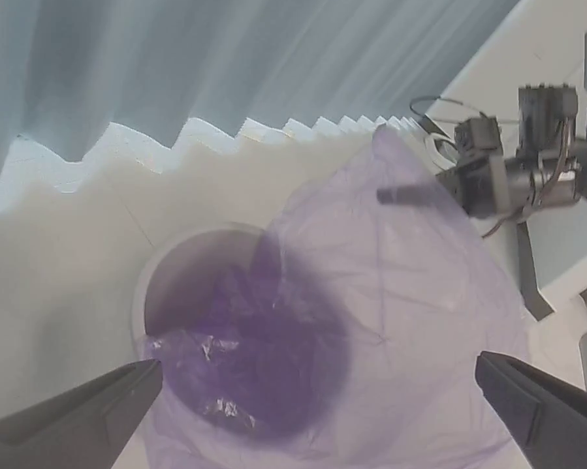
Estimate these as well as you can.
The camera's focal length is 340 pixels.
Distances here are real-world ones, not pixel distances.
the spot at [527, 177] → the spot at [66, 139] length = 65 centimetres
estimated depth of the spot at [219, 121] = 83 centimetres
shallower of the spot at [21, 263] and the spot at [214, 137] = the spot at [21, 263]
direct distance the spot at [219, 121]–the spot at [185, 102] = 20 centimetres
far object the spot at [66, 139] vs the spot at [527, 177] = the spot at [66, 139]
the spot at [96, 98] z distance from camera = 47 centimetres
